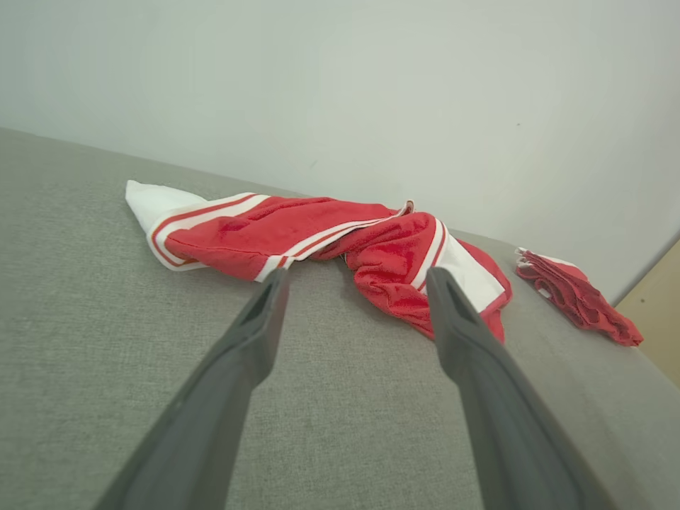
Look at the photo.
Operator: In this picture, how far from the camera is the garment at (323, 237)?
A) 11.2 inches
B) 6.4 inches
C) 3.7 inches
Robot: A
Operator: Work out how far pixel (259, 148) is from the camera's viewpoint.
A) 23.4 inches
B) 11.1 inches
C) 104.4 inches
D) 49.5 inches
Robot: A
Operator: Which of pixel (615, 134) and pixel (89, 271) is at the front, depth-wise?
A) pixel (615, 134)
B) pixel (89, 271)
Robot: B
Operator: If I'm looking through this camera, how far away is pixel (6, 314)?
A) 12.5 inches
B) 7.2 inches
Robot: B
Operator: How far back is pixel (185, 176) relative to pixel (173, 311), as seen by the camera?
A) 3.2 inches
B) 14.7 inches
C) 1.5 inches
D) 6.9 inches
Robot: D
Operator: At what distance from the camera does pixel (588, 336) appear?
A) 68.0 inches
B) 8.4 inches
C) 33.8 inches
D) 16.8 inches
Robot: D
